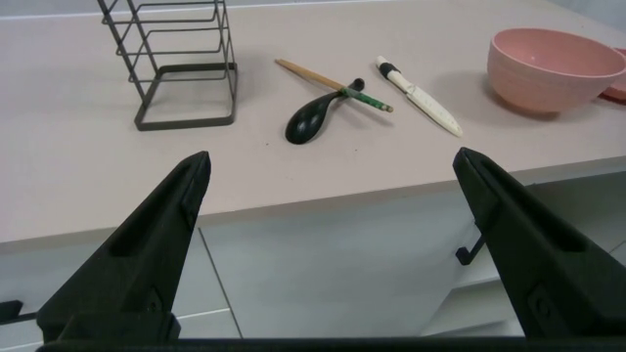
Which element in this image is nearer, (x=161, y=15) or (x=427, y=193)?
(x=427, y=193)

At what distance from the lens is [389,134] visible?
38.1 cm

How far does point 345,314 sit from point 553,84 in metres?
0.455

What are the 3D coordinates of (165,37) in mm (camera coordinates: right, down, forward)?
(-274, -265, 596)

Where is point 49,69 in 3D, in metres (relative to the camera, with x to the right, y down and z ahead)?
(-0.417, -0.173, 0.503)

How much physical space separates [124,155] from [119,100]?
0.436ft

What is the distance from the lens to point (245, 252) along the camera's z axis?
1.188 feet

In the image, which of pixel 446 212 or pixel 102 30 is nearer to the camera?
pixel 446 212

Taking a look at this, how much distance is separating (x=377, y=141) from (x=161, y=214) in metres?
0.306

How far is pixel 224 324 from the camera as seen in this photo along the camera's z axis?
490 millimetres

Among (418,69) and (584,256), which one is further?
(418,69)

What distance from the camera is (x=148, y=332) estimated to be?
0.207 feet

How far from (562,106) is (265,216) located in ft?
1.227

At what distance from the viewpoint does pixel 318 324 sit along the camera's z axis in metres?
0.566

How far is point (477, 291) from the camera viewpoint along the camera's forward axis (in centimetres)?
89.6

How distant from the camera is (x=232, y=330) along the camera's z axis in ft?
1.678

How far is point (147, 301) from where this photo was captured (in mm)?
77

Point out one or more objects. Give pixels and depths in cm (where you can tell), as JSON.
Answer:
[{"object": "black spoon", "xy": [315, 115], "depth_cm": 36.6}, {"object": "white knife", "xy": [421, 95], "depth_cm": 43.2}, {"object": "dark wire rack", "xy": [181, 59]}, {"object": "pink bowl", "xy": [554, 67]}]
